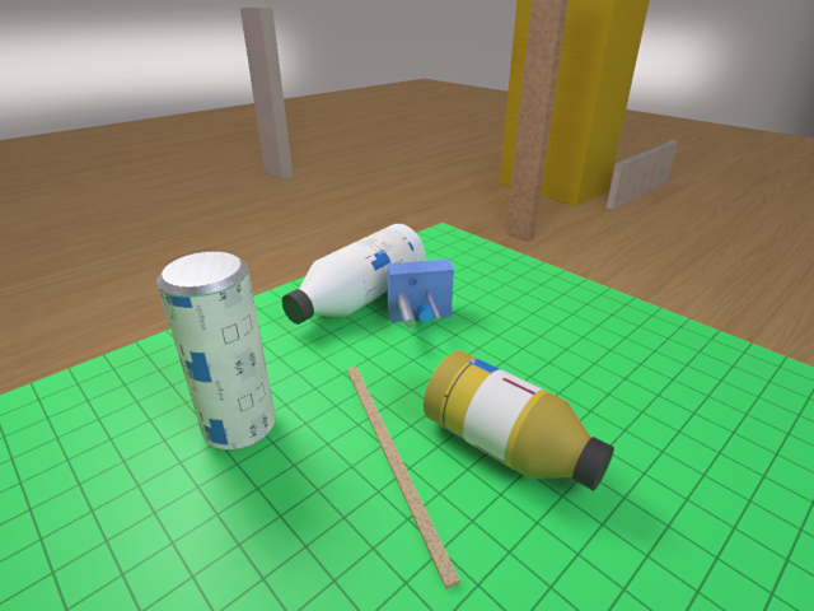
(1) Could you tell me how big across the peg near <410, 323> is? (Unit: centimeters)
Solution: approximately 1.0 cm
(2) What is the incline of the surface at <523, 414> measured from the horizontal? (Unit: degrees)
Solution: approximately 30°
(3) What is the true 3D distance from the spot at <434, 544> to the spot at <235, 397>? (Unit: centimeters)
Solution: approximately 15.5 cm
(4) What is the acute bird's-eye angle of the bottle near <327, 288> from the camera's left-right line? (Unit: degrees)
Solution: approximately 51°
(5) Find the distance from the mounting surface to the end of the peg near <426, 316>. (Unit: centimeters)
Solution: approximately 1.2 cm
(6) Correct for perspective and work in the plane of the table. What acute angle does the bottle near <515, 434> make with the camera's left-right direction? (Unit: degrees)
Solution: approximately 40°
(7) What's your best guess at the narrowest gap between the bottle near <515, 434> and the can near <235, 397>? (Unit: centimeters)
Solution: approximately 11.0 cm
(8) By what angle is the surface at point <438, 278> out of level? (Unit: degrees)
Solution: approximately 89°
